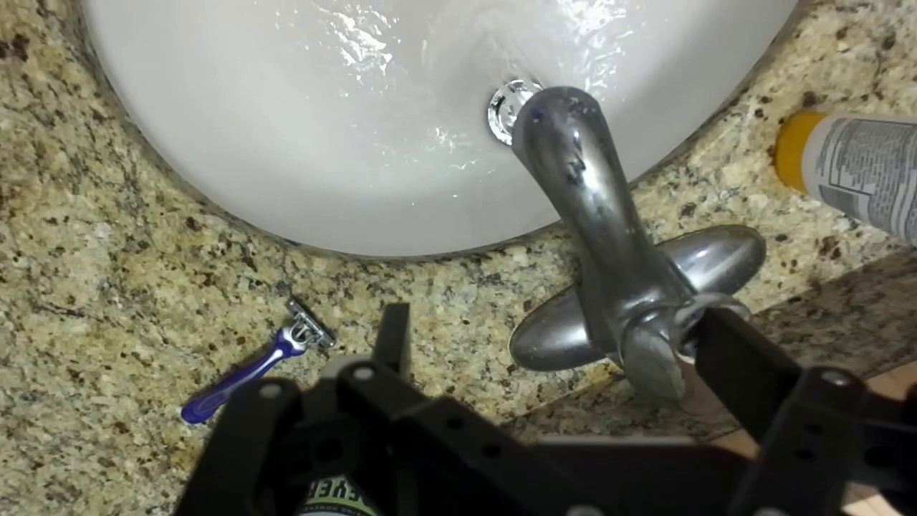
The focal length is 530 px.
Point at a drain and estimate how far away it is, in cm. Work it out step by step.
Pixel: (504, 110)
Edges: (493, 134), (524, 79)
Apparent size = √((524 - 493)² + (134 - 79)²) = 63 px
True size ≈ 3.4 cm
Depth = focal length × true size / apparent size = 530 × 3.4 / 63 = 28.6 cm
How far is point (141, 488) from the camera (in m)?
0.379
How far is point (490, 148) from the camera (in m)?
0.308
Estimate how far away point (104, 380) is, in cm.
34.8
